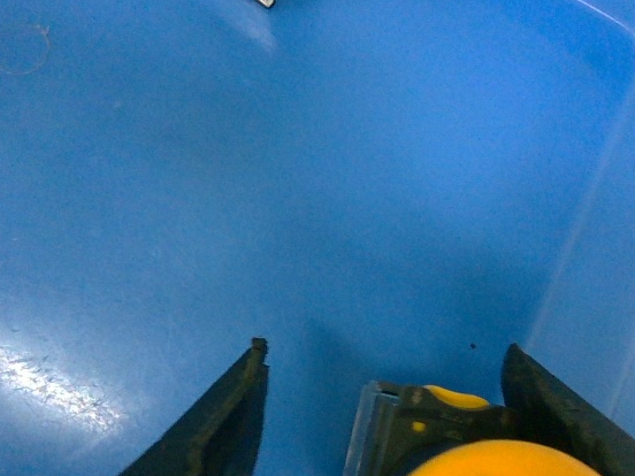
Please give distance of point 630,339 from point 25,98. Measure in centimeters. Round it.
17 centimeters
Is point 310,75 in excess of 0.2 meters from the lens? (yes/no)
no
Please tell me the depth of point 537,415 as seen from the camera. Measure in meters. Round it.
0.08 meters
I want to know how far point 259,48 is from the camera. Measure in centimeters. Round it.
14 centimeters
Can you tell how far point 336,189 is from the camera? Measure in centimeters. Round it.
13 centimeters
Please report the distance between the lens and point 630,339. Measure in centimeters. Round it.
10 centimeters
